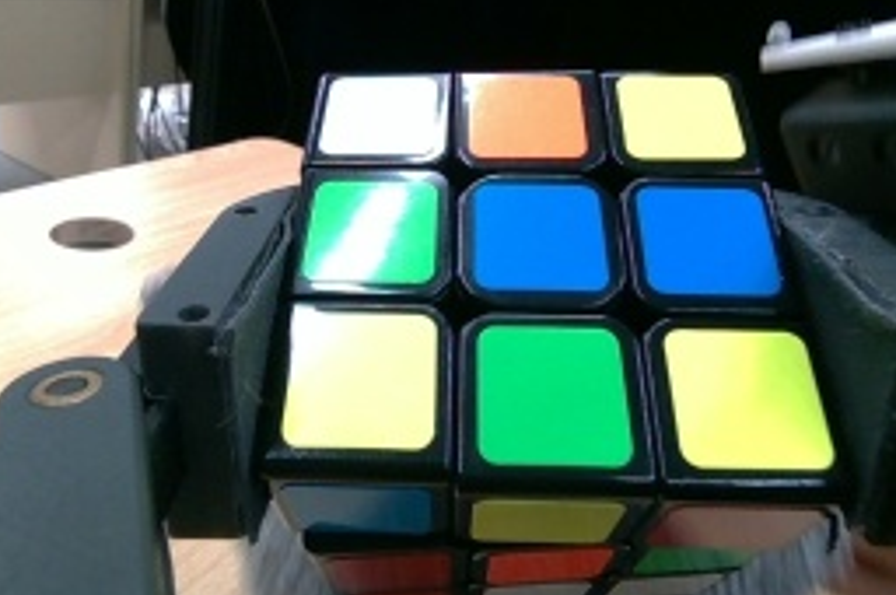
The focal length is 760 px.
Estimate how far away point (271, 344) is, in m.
0.08
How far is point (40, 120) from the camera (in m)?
1.99
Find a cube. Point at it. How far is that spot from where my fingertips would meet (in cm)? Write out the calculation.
Where the fingertips would meet: at (515, 244), depth ~ 11.2 cm
Cube: at (547, 299), depth ~ 8.3 cm
Forward = object depth - fingertip depth = 8.3 - 11.2 = -2.9 cm
Right of the fingertips ~ 0.1 cm
Down from the fingertips ~ 0.6 cm
Straight-line distance = sqrt(forward**2 + right**2 + down**2) = sqrt((-2.9)**2 + 0.1**2 + 0.6**2) = 3.0 cm
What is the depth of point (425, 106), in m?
0.10
